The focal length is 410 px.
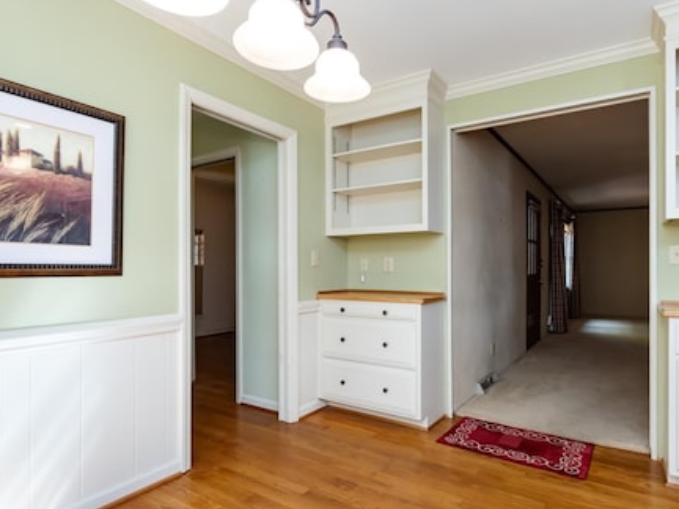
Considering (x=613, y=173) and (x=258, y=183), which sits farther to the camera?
(x=613, y=173)

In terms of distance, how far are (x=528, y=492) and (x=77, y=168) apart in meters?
2.53

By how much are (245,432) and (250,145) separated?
6.94 feet

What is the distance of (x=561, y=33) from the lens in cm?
223

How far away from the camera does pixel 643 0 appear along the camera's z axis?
193 cm

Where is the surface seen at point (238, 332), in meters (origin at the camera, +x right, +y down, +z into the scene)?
(-0.80, 0.64, 3.40)

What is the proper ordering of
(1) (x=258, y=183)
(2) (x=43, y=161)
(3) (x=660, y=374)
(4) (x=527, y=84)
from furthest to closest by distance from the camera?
(1) (x=258, y=183)
(4) (x=527, y=84)
(3) (x=660, y=374)
(2) (x=43, y=161)

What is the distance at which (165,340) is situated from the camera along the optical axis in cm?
215

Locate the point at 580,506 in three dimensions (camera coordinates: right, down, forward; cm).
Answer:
(109, 114, 174)

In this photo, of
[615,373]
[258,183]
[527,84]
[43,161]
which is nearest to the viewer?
[43,161]

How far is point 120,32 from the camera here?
206 centimetres

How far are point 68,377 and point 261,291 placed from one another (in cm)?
158

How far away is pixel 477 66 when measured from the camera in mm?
2655

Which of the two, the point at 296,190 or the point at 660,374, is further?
the point at 296,190

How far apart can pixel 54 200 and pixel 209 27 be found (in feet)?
4.01

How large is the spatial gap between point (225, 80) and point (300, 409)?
2212 millimetres

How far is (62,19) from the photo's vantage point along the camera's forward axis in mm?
1863

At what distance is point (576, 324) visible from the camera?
7.41m

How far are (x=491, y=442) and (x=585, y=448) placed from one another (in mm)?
537

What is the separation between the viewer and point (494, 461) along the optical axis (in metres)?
2.22

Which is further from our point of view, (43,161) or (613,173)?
(613,173)

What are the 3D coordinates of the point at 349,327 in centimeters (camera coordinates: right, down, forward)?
(9, 53, 295)

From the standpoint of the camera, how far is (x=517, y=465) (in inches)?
84.6
